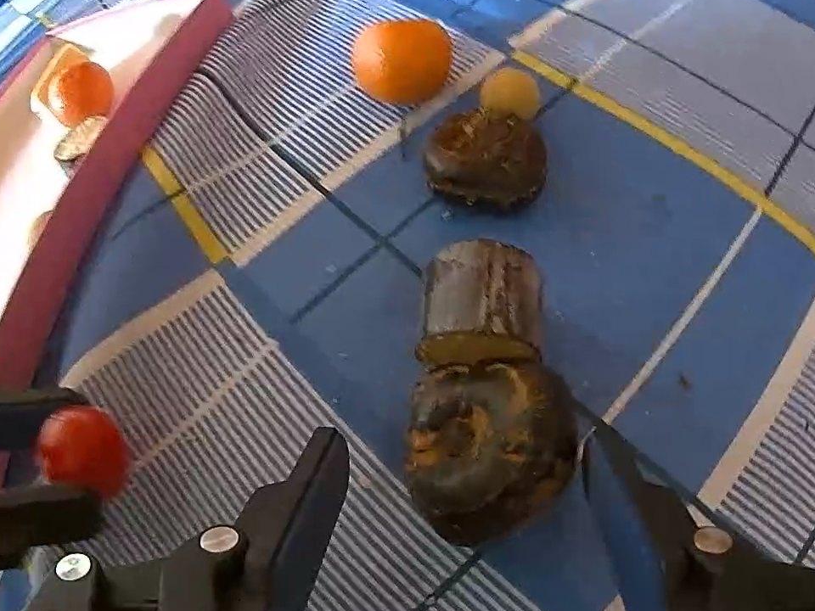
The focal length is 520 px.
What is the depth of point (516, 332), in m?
0.129
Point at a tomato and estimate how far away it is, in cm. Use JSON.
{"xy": [83, 451], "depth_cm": 9.7}
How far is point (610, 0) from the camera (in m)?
0.241
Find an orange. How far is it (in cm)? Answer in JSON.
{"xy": [401, 60], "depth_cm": 18.6}
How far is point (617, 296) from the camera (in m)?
0.166
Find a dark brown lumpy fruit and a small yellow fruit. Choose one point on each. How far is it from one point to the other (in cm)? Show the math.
Dark brown lumpy fruit: at (493, 453), depth ≈ 11.6 cm
Small yellow fruit: at (510, 92), depth ≈ 18.9 cm
Offset in the image plane ≈ 11.5 cm
Depth offset = 18.9 - 11.6 = 7.3 cm
Straight-line distance = sqrt(offset in the image plane^2 + depth offset^2) = sqrt(11.5^2 + 7.3^2) = 13.6 cm
